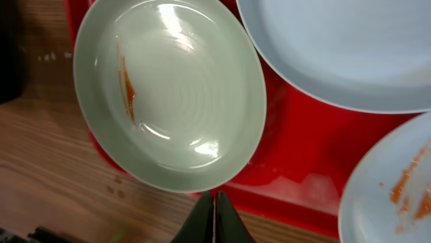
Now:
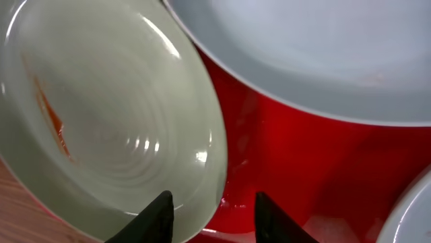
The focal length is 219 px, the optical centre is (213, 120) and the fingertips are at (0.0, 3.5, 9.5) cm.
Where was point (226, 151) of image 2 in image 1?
[265, 117]
